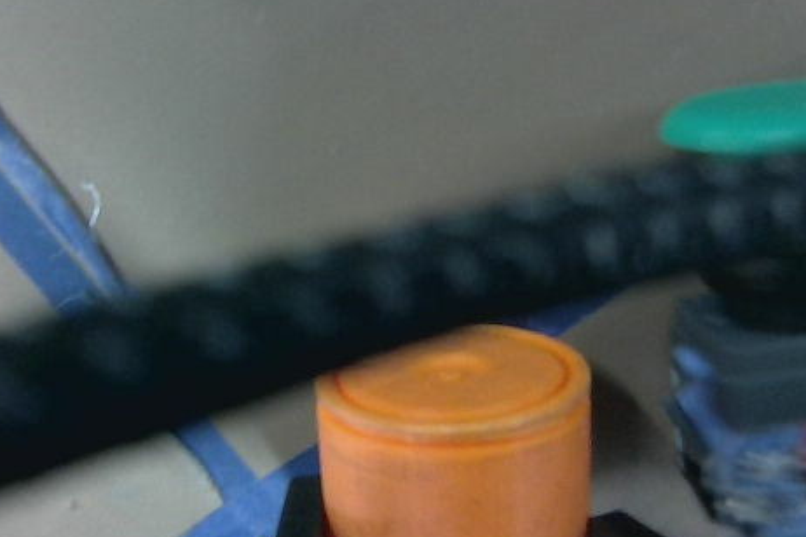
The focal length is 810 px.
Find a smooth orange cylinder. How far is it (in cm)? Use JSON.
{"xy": [454, 436], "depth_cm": 12.0}
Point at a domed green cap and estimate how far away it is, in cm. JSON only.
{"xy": [780, 115], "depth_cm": 12.6}
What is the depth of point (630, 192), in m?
0.151
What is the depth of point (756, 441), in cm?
13.5
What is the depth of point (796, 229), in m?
0.131
